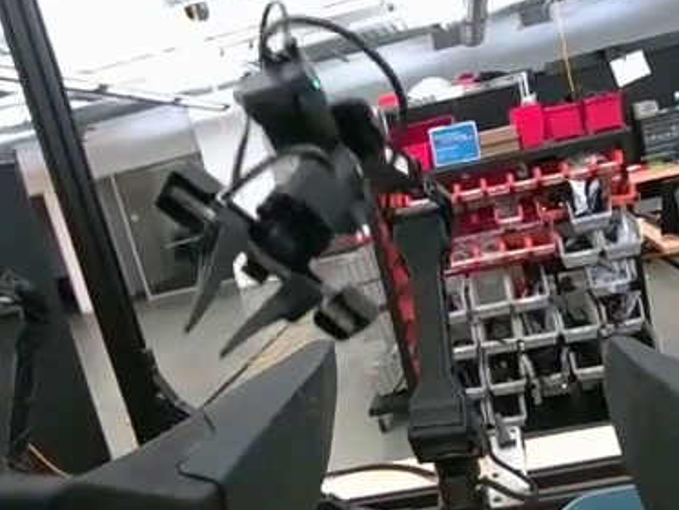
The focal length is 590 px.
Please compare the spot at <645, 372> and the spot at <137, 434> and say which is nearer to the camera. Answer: The spot at <645, 372>
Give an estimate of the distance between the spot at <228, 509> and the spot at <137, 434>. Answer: About 0.784 meters
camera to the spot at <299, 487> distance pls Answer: About 0.082 meters
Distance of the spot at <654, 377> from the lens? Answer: About 0.080 meters
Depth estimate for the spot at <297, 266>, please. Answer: About 0.448 meters
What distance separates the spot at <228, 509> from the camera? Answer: About 0.060 meters
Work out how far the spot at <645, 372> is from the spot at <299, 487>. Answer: About 0.054 meters
